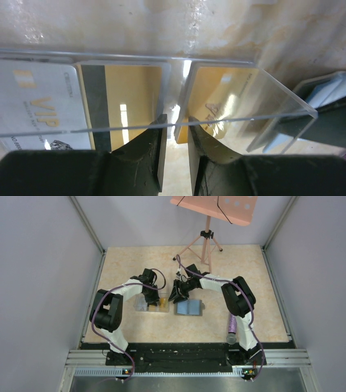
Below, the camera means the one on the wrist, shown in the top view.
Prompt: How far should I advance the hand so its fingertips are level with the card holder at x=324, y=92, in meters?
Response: About 0.036m

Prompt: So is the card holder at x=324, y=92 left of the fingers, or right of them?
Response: Right

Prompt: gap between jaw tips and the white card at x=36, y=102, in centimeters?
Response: About 10.0cm

